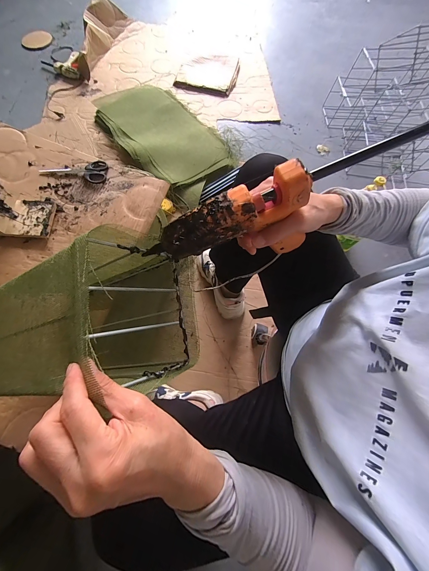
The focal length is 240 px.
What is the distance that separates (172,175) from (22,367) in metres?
0.821

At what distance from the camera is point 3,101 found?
964 millimetres

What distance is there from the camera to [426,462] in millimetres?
214

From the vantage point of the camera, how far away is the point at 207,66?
1.126m

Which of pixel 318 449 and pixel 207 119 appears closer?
pixel 318 449

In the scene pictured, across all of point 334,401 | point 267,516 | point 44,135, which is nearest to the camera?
point 267,516

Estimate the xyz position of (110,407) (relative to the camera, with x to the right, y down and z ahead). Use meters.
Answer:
(-0.080, 0.089, 0.187)

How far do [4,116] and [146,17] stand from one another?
103.5cm

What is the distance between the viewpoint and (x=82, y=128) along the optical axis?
3.148 feet

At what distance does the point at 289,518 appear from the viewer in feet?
0.893

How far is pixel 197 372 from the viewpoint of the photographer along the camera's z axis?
75.3 cm

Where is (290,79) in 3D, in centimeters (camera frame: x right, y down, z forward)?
(37.8, -105.1, 116.7)

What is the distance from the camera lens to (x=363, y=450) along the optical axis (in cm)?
24.6

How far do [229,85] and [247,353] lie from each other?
1.220 metres

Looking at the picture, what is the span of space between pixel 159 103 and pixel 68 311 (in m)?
1.173

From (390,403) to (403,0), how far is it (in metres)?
2.595

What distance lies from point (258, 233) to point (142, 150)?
0.841 metres

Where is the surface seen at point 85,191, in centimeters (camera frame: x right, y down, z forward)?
(-29.6, -21.8, 51.1)

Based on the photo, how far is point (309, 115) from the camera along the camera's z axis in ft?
3.604

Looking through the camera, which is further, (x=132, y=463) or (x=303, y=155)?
(x=303, y=155)

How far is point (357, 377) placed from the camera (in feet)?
0.912

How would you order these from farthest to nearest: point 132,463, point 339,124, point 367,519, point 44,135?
1. point 339,124
2. point 44,135
3. point 367,519
4. point 132,463

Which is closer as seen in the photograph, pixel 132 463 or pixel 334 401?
pixel 132 463
